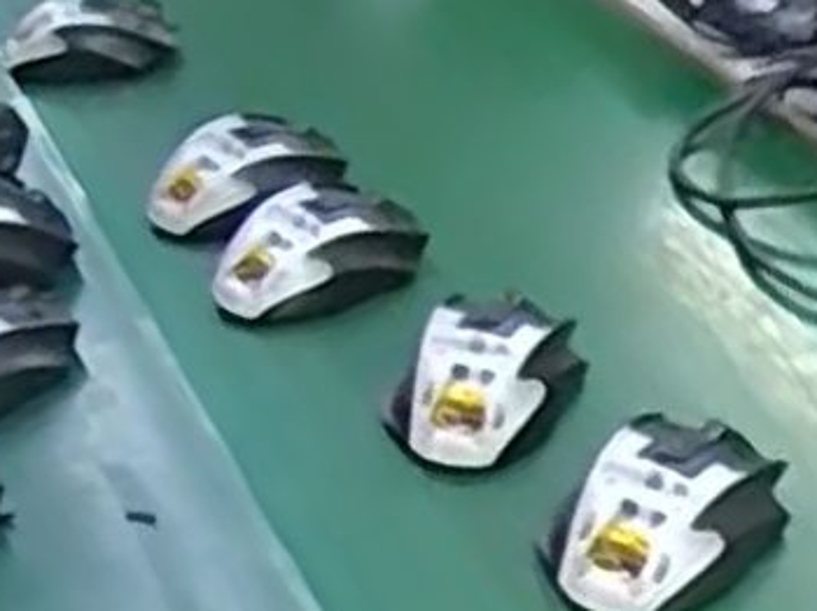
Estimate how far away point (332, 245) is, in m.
0.841
